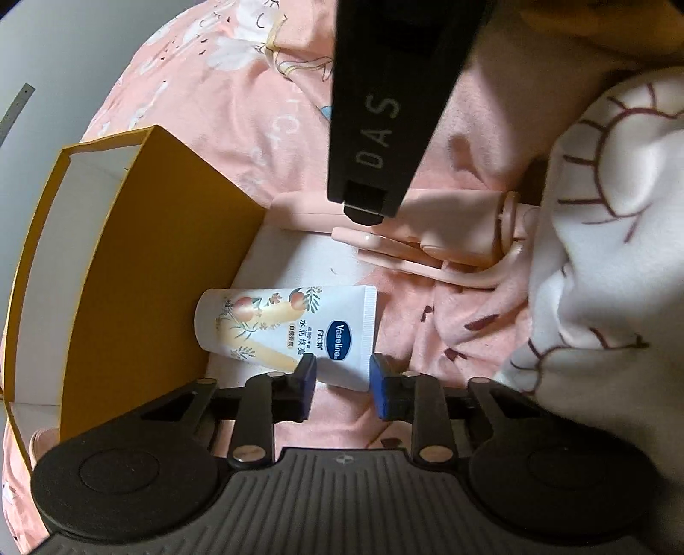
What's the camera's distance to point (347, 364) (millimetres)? 153 mm
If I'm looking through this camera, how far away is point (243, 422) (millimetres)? 74 mm
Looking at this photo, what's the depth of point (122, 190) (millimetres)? 129 mm
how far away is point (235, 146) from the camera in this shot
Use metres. 0.229 m
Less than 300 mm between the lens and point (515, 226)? Yes
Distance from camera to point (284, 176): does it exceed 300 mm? No
